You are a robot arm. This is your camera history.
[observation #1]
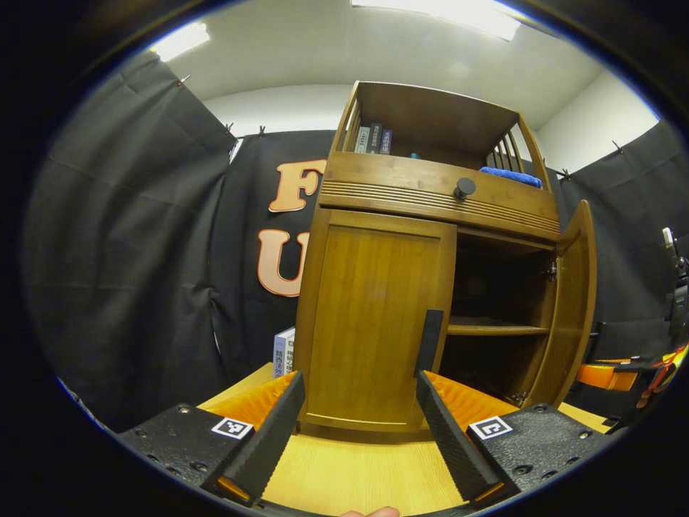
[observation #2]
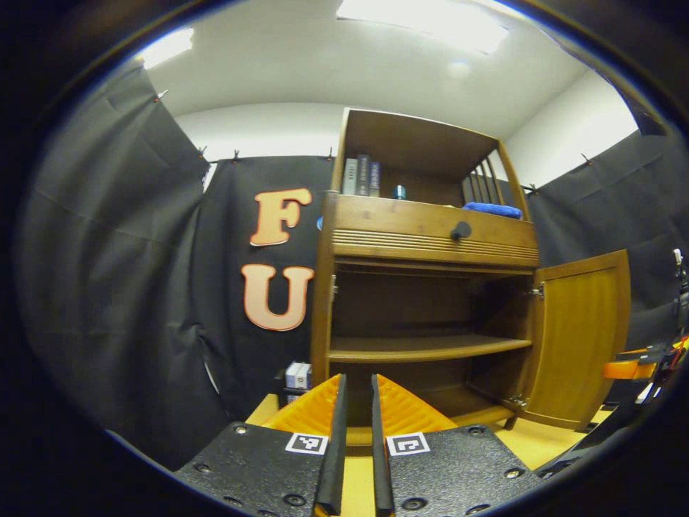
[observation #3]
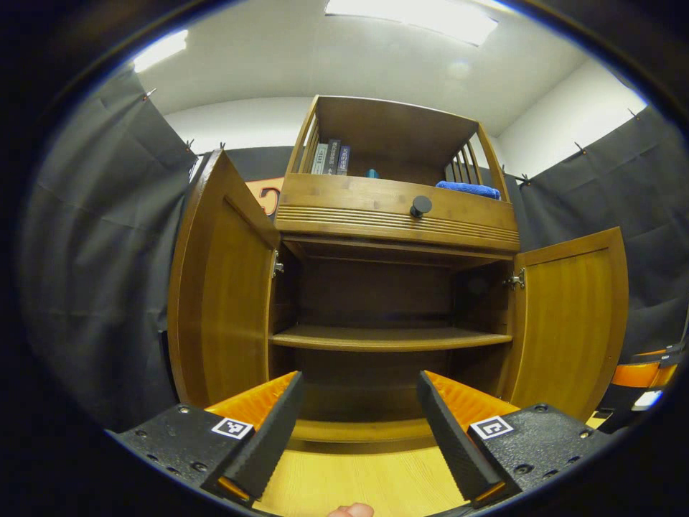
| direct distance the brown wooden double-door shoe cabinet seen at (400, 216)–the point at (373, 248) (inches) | 3.6 |
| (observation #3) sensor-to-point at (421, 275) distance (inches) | 29.3 |
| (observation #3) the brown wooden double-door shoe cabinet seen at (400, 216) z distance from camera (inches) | 17.0 |
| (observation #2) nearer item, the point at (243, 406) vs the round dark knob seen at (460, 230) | round dark knob seen at (460, 230) |
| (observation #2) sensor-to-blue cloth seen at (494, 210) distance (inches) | 20.1 |
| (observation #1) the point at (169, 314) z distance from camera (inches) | 26.3 |
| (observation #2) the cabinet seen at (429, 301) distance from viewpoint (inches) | 29.7 |
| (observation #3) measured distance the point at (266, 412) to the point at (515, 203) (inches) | 55.2 |
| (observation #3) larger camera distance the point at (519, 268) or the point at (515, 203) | point at (515, 203) |
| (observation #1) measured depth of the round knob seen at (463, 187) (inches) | 14.3 |
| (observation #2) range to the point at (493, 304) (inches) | 25.1 |
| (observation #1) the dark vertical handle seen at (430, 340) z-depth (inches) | 13.4 |
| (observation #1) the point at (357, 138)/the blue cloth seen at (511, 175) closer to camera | blue cloth seen at (511, 175) |
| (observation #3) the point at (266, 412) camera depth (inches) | 3.1 |
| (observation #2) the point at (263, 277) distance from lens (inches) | 36.1 |
